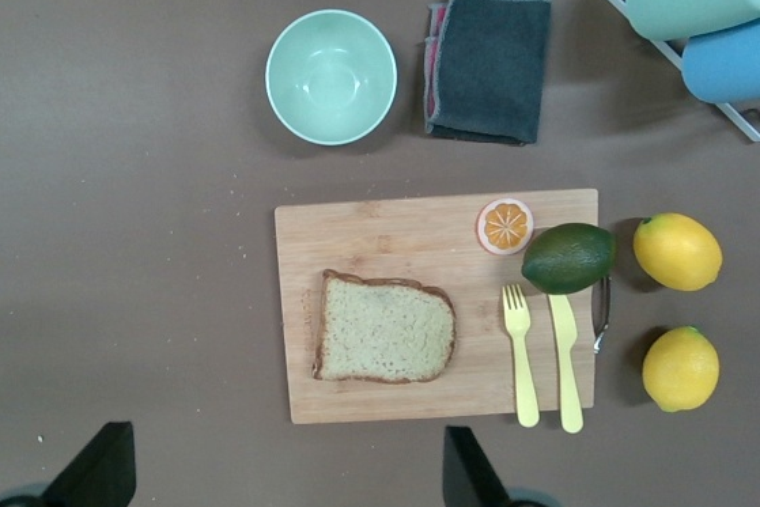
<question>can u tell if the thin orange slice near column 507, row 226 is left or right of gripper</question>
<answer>Right.</answer>
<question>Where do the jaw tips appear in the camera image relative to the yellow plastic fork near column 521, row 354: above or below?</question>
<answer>Below.</answer>
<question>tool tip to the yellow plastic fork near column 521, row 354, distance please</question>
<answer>Around 0.45 m.</answer>
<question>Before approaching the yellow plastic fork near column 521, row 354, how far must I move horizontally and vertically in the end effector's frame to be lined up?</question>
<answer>Right 0.22 m and down 0.10 m.</answer>
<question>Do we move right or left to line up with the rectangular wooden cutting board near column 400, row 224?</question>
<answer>Right.</answer>
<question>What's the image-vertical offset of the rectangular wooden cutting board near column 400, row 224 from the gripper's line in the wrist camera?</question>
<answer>Up 0.04 m.</answer>
